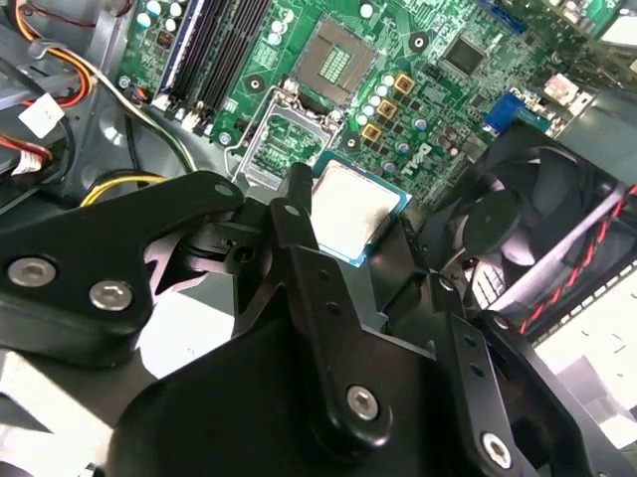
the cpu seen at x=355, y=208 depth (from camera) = 15 centimetres
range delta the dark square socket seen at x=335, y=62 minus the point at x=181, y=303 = 8 centimetres
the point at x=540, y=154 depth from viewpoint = 19 centimetres
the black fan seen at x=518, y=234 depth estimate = 18 centimetres
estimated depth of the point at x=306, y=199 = 13 centimetres
